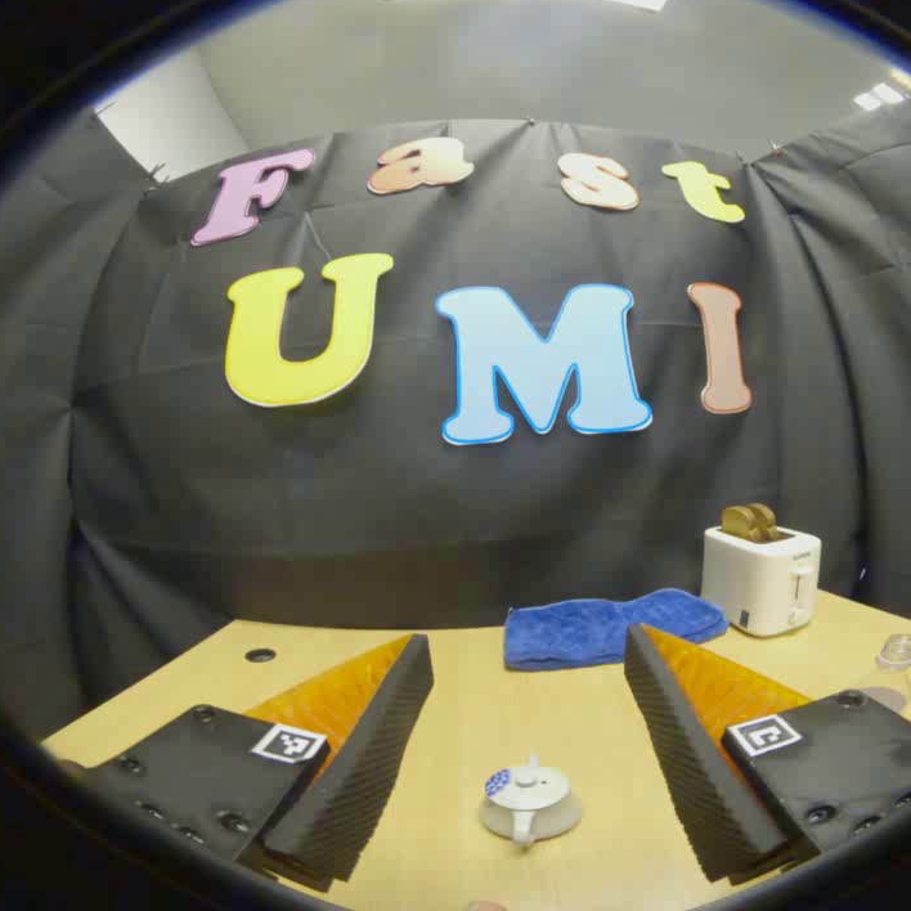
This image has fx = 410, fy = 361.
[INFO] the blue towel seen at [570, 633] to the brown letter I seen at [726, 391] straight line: 600 mm
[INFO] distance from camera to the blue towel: 617 mm
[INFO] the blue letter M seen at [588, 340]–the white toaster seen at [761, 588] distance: 569 mm
